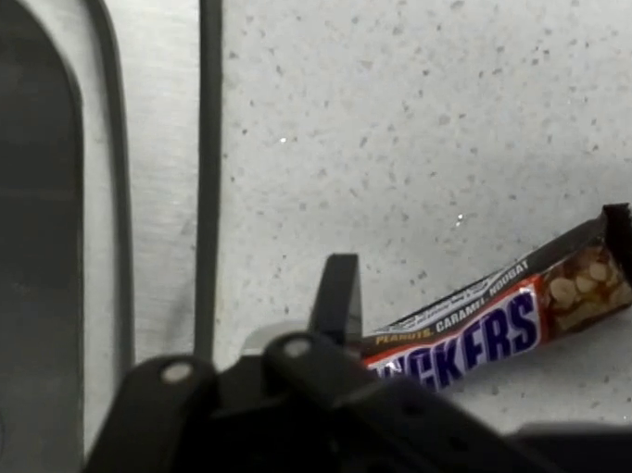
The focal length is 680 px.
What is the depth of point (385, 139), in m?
0.228
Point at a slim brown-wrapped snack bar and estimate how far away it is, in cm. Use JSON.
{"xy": [579, 280], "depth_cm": 21.3}
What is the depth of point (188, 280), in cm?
24.3
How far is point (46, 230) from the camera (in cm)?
38.3
